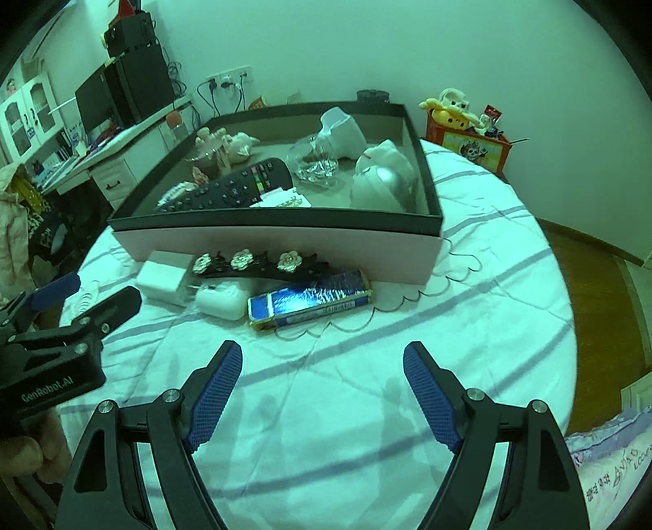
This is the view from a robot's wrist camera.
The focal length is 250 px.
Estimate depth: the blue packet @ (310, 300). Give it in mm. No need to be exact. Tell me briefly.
154 millimeters, roughly.
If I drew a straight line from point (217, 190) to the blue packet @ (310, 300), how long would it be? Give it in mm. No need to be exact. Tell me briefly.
~143 millimeters
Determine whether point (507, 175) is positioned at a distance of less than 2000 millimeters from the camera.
Yep
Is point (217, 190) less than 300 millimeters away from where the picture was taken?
Yep
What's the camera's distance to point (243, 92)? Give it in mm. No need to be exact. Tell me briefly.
Somewhere near 887 millimeters.
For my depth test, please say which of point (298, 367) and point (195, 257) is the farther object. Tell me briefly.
point (195, 257)
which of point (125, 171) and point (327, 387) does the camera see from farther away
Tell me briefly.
It would be point (125, 171).
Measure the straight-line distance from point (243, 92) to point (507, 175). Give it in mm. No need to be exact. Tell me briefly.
About 1364 millimeters, straight-line.
